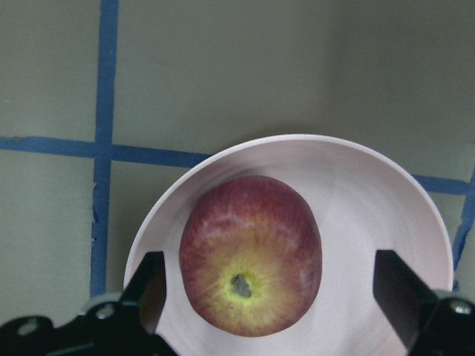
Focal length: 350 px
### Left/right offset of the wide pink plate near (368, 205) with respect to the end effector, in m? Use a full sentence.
The horizontal offset in the image from the tool tip to the wide pink plate near (368, 205) is 0.06 m right.

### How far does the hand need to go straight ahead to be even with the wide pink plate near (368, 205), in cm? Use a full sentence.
Measured along the approach axis, the fingertips are short of the wide pink plate near (368, 205) by 6 cm.

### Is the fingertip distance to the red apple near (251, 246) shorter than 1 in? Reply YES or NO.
YES

